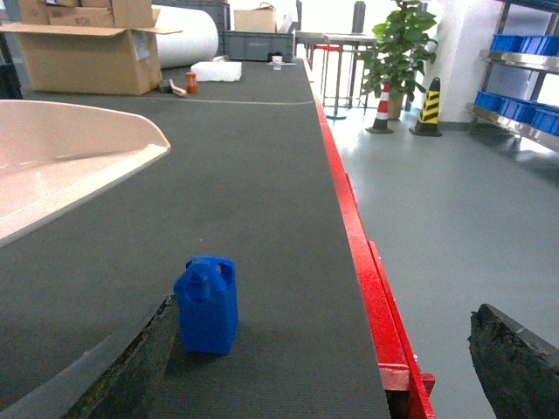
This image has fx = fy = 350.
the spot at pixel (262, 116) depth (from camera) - 119.7 cm
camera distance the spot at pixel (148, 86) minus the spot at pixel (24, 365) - 122.3 cm
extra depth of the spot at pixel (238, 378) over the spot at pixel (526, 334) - 22.9 cm
